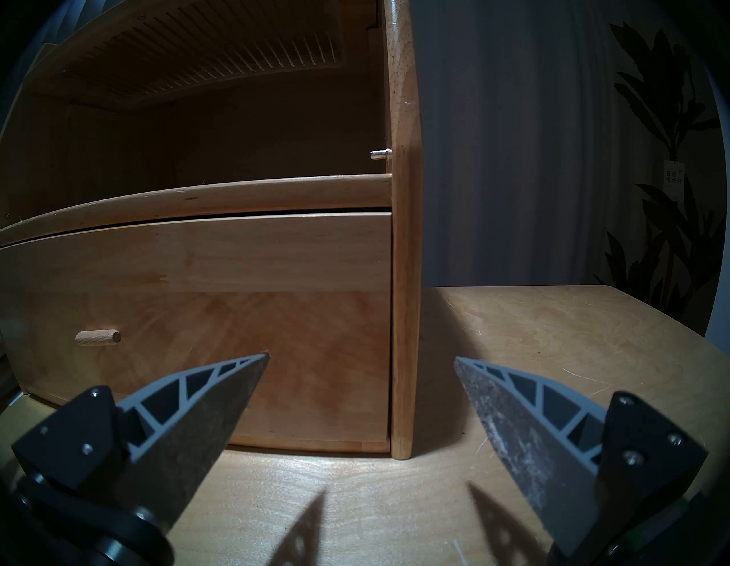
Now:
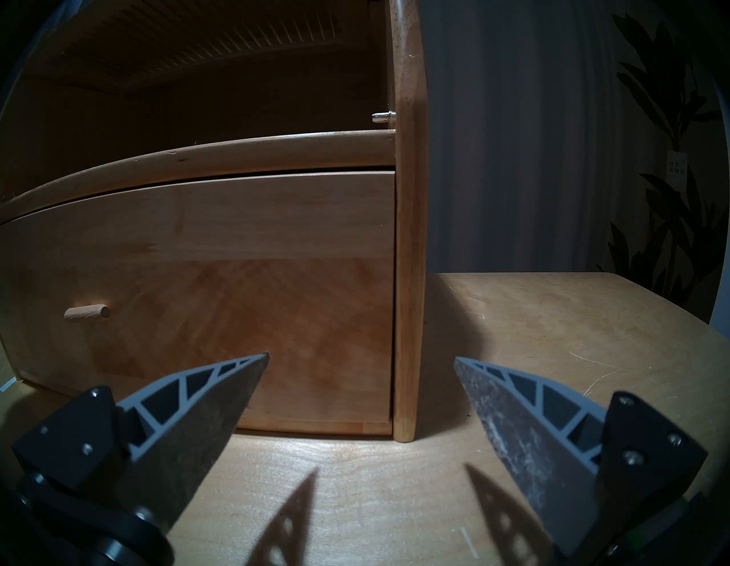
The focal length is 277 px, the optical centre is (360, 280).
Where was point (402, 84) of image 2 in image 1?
[398, 131]
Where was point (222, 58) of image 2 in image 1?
[225, 80]
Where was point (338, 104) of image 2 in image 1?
[338, 126]
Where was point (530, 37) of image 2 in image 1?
[527, 50]
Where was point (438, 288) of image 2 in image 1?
[435, 303]
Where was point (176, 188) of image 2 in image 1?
[186, 225]
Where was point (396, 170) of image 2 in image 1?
[392, 212]
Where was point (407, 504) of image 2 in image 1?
[403, 519]
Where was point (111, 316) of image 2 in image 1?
[122, 340]
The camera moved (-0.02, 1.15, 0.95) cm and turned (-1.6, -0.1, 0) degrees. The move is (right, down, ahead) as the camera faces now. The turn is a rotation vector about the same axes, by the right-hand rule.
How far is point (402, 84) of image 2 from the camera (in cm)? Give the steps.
Same point in image 1: (398, 131)
Lens distortion: too large to triangulate
Depth ~ 10.4 cm
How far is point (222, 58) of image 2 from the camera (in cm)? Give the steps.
Same point in image 1: (225, 80)
Lens distortion: too large to triangulate
Depth ~ 28.6 cm
